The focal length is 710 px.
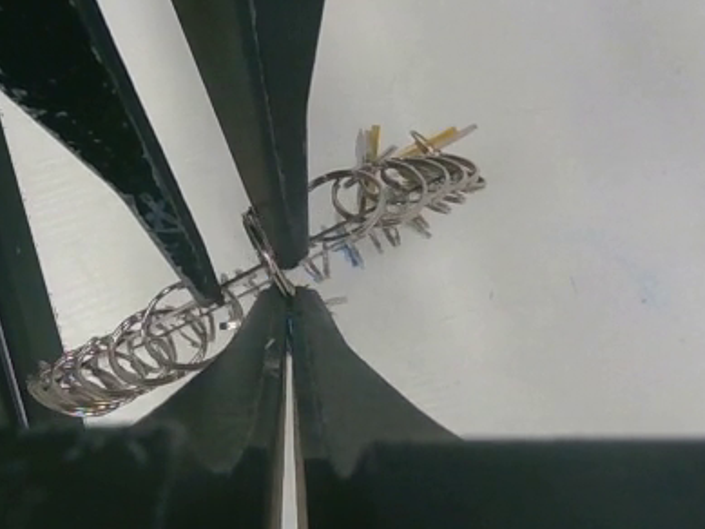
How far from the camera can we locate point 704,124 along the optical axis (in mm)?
386

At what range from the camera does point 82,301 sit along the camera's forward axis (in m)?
0.367

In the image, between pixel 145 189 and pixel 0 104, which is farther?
pixel 0 104

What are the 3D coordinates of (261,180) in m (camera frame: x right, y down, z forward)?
(-0.017, -0.016, 0.132)

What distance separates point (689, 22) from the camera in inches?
15.26

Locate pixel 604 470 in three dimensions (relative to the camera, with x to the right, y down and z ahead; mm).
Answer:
(12, 9, 34)

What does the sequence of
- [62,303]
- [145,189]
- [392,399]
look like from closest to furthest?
[392,399] → [145,189] → [62,303]

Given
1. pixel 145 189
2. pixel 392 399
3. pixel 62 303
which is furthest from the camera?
pixel 62 303

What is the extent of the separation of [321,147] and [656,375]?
210 millimetres

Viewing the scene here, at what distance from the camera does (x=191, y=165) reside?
37.1cm

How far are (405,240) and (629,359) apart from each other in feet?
0.430

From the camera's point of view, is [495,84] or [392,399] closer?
[392,399]

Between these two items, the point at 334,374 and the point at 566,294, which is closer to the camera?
the point at 334,374

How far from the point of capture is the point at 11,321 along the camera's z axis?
36.5cm

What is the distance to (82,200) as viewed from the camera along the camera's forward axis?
14.51 inches

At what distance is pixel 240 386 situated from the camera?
0.093m

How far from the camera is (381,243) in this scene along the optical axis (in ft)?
1.232

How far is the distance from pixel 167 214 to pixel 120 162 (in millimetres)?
15

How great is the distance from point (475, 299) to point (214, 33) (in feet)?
0.912

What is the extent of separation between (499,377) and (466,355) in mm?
20

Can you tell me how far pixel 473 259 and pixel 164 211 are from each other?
0.278 meters

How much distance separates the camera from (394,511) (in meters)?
0.032

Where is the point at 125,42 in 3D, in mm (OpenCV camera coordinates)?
(-124, -121, 371)
